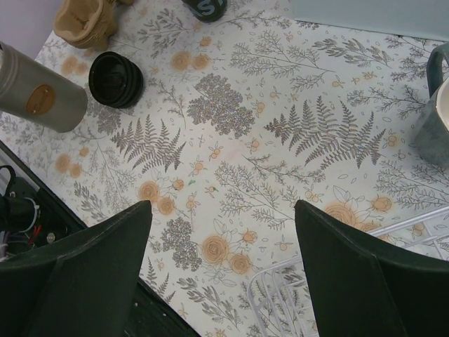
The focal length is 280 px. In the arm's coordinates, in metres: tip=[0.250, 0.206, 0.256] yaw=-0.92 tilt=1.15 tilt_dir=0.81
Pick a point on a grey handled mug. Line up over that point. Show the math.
Grey handled mug: at (432, 124)
Spot straight below the gripper: (286, 227)
Error right in the picture: about 0.151 m
Error up in the picture: about 0.085 m
Picture right, in the arm's axes = (cos(yaw), sin(yaw)) = (cos(-0.92), sin(-0.92)) = (0.606, -0.796)
Picture up, in the arm's axes = (-sin(yaw), cos(yaw)) = (0.796, 0.606)
Move = error right * picture right + error up * picture up = 0.151 * (0.606, -0.796) + 0.085 * (0.796, 0.606) = (0.159, -0.069) m
Target = tip + move = (0.250, 0.206) + (0.159, -0.069) = (0.409, 0.137) m
Distance to move = sqrt(0.159^2 + (-0.069)^2) = 0.173 m
Lined up already (within 0.02 m)? 0.173 >= 0.02, so no
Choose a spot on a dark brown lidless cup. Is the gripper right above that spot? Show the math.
Dark brown lidless cup: at (116, 78)
Spot straight below the gripper: (286, 227)
Error right in the picture: about -0.273 m
Error up in the picture: about 0.257 m
Picture right, in the arm's axes = (cos(yaw), sin(yaw)) = (cos(-0.92), sin(-0.92)) = (0.606, -0.796)
Picture up, in the arm's axes = (-sin(yaw), cos(yaw)) = (0.796, 0.606)
Move = error right * picture right + error up * picture up = -0.273 * (0.606, -0.796) + 0.257 * (0.796, 0.606) = (0.039, 0.373) m
Target = tip + move = (0.250, 0.206) + (0.039, 0.373) = (0.289, 0.579) m
Distance to move = sqrt(0.039^2 + 0.373^2) = 0.375 m
Lined up (within 0.02 m)? 0.375 >= 0.02, so no
